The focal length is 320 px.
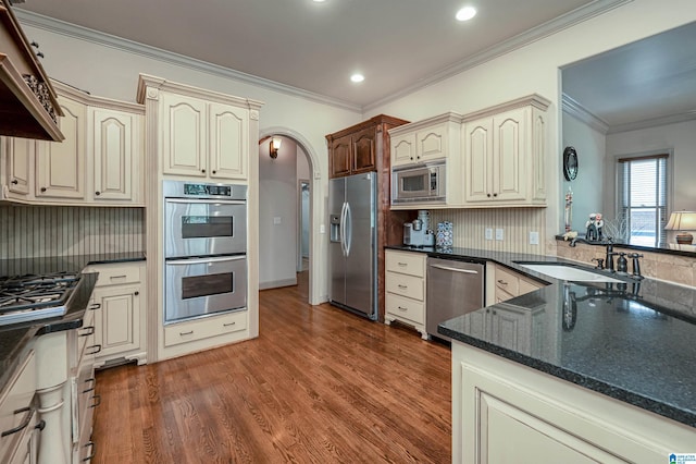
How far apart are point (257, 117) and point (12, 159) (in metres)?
1.86

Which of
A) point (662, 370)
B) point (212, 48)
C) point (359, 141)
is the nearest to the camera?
point (662, 370)

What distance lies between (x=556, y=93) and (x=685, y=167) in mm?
3684

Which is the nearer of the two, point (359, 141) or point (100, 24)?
point (100, 24)

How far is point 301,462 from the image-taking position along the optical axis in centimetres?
165

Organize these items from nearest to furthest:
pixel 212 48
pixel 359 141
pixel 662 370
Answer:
pixel 662 370 < pixel 212 48 < pixel 359 141

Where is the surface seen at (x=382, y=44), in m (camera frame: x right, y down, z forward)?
(0.34, -1.88, 3.19)

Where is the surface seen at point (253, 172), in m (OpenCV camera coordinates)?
(-0.95, -0.60, 3.22)

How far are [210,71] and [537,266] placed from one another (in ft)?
12.9

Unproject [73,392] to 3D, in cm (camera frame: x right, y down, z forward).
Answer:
(-107, 63, 124)

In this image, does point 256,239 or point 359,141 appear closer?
point 256,239

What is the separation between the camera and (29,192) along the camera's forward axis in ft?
7.61

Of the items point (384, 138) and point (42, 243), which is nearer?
point (42, 243)

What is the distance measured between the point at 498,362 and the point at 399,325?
9.72ft

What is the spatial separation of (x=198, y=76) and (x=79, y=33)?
1031 millimetres

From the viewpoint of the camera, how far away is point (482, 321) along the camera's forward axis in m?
1.04

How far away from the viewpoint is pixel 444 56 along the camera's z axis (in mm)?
3443

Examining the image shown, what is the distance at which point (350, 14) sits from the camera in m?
2.73

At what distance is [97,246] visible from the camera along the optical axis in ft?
9.76

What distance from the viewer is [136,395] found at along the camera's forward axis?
223 centimetres

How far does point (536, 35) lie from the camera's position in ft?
9.75

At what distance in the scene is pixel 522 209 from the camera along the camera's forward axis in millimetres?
3127

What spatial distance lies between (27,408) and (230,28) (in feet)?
10.3
